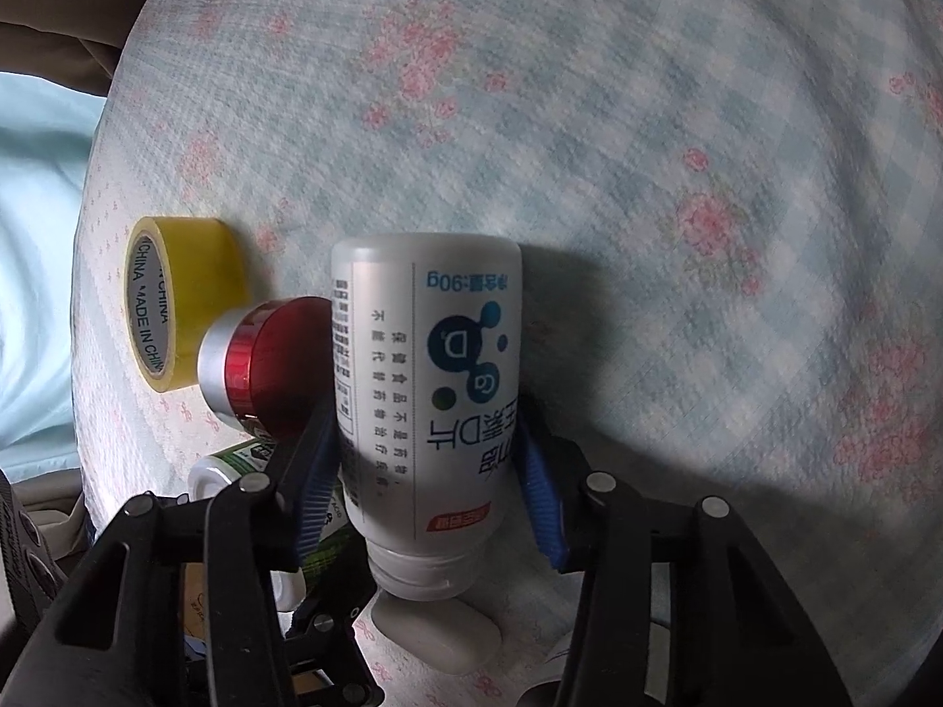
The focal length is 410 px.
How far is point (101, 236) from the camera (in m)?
0.346
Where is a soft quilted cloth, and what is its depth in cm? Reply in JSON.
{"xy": [677, 74], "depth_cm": 7.6}
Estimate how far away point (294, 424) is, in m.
0.117
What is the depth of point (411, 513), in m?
0.087
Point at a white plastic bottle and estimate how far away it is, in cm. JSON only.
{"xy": [424, 308], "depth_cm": 8.2}
